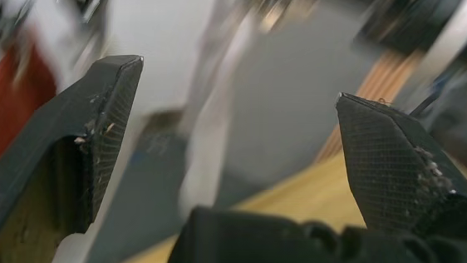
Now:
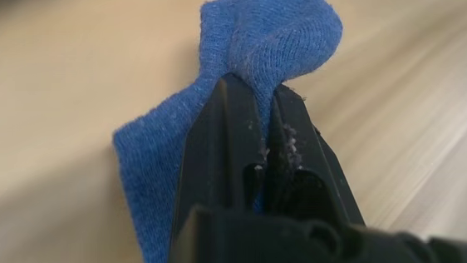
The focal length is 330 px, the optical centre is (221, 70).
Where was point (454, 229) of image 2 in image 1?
out of view
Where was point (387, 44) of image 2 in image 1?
out of view
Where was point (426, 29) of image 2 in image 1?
out of view
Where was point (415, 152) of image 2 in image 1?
out of view
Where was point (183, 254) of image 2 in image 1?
on the gripper
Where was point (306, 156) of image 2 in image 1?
on the gripper
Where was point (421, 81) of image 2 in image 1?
out of view
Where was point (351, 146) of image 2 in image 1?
out of view
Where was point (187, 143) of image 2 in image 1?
on the gripper
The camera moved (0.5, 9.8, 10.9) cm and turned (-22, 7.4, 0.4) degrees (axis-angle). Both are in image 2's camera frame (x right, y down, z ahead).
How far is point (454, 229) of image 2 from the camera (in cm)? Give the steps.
In image 1: out of view, so can't triangulate
Depth by eye ≈ 17.9 cm
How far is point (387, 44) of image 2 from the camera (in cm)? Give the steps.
In image 1: out of view, so can't triangulate
Depth by eye ≈ 24.9 cm
